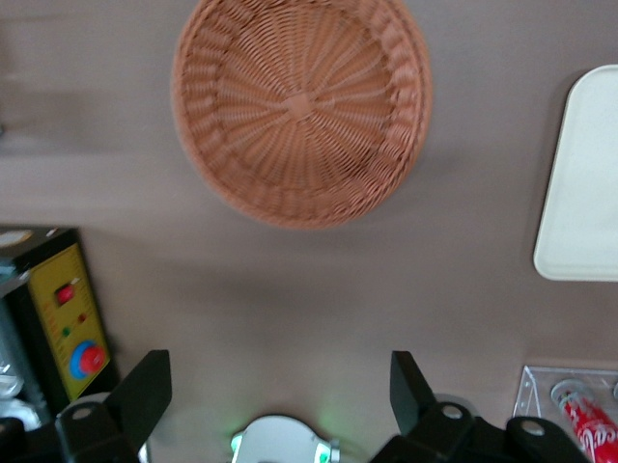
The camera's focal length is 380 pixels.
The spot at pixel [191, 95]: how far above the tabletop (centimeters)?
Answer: around 4.2cm
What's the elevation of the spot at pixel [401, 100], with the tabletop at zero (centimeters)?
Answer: around 3.3cm
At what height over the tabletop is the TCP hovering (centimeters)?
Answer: around 36.6cm
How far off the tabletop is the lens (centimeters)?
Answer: around 49.4cm
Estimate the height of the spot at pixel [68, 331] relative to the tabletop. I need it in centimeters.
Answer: around 7.8cm
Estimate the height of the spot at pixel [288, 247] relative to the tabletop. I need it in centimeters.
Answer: around 0.0cm
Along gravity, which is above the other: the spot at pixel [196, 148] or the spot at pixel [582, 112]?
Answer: the spot at pixel [196, 148]
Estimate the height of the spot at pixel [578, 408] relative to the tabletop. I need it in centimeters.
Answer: around 6.1cm
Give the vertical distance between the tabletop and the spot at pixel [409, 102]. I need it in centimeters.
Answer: around 4.3cm
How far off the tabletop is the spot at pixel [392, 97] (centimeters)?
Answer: around 2.5cm
